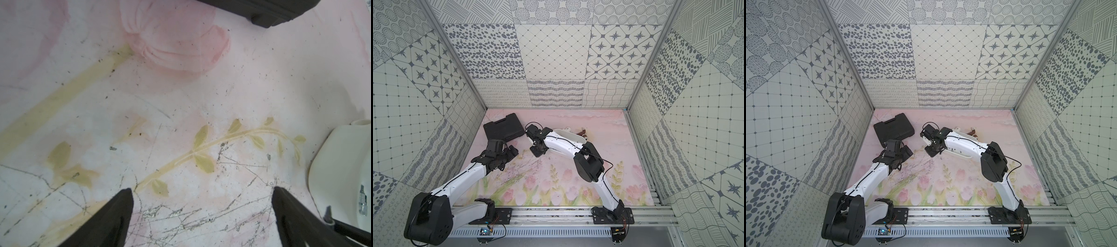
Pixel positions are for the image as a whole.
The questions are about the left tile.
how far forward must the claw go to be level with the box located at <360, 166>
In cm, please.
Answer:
approx. 8.3 centimetres
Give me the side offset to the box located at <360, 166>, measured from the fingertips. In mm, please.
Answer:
198 millimetres right
